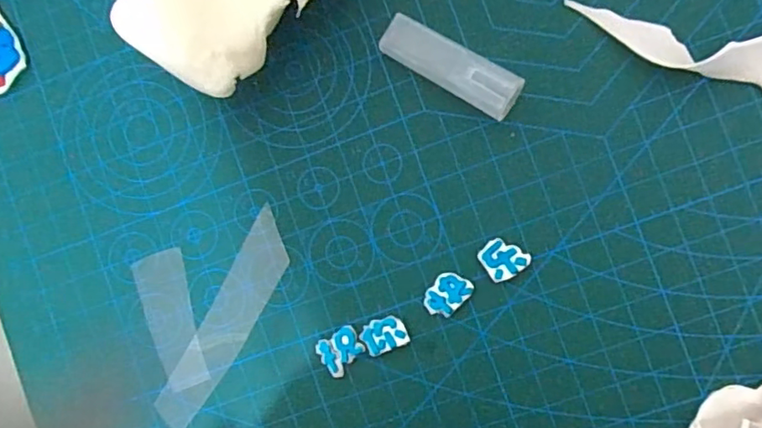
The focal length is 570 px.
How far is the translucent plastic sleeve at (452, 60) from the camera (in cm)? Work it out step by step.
Endpoints: (385, 30), (515, 101)
Physical span ≈ 4.1 cm
Apparent span = √((515 - 385)² + (101 - 30)²) = 148 px
Distance = focal length × physical span / apparent span = 570 × 4.1 / 148 = 15.8 cm
